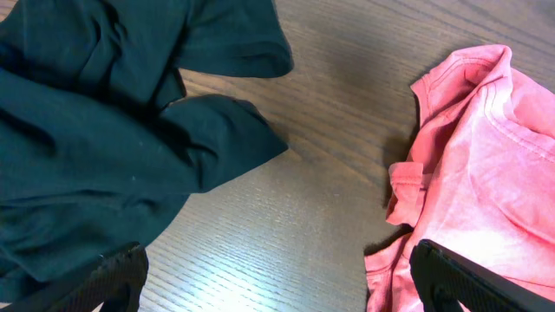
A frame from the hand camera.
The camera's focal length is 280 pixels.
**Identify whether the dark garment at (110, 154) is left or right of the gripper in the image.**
The side of the gripper that the dark garment at (110, 154) is on is the left.

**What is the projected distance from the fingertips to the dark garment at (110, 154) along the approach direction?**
The remaining forward travel before the fingers are even with the dark garment at (110, 154) is 14.7 cm.

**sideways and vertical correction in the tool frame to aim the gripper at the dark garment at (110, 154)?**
The in-plane displacement from the gripper axis to the dark garment at (110, 154) amounts to 14.6 cm to the left and 3.3 cm down.

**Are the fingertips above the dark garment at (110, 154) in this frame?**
No.

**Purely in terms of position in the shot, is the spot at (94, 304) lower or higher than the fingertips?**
In the shot, the spot at (94, 304) appears lower than the fingertips.

